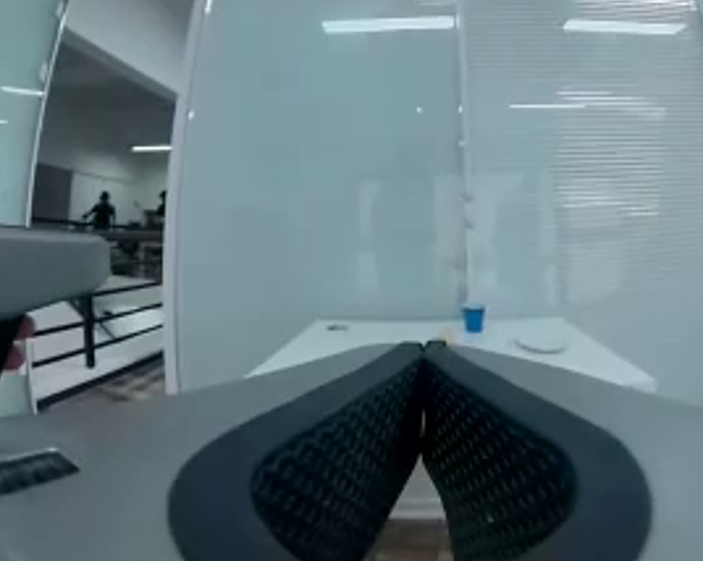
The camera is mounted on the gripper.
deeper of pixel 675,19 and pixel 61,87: Pixel 61,87.
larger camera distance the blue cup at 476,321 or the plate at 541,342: The blue cup.
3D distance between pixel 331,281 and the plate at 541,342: 0.7 metres.
